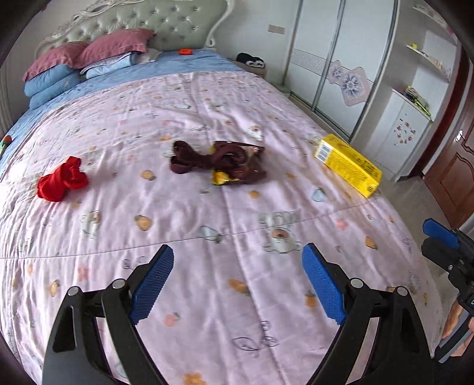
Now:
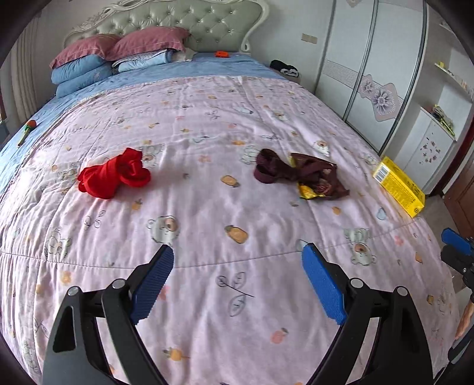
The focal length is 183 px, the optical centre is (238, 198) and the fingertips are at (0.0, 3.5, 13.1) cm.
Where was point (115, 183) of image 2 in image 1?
[62, 187]
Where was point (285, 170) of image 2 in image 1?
[196, 158]
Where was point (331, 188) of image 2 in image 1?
[247, 172]
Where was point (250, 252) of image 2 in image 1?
[151, 238]
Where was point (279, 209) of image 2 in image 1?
[187, 197]
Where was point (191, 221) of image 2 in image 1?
[111, 214]
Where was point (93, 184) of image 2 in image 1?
[45, 191]
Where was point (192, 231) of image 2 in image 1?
[110, 222]
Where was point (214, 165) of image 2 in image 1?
[139, 162]
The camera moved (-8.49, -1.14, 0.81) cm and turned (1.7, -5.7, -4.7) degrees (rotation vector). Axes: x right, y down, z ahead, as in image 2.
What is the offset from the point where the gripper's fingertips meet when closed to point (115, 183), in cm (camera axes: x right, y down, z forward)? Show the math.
Same point in image 1: (62, 187)
Lens distortion: too large to triangulate
Estimated depth ≈ 18.4 cm
Right of the camera ≈ -14.8 cm
Down from the camera ≈ -1.8 cm
From the fingertips = (right, down, depth) - fingertips = (-14.8, -1.8, 18.4) - (0.0, 3.5, 13.1) = (-14.8, -5.3, 5.3) cm
Would the fingertips close on that exact spot? no
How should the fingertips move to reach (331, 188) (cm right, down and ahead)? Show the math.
Same point in image 1: (247, 172)
Lens distortion: too large to triangulate
Estimated depth ≈ 21.6 cm
Right of the camera ≈ 12.2 cm
Down from the camera ≈ -1.2 cm
From the fingertips = (right, down, depth) - fingertips = (12.2, -1.2, 21.6) - (0.0, 3.5, 13.1) = (12.2, -4.7, 8.5) cm
Would the fingertips close on that exact spot? no
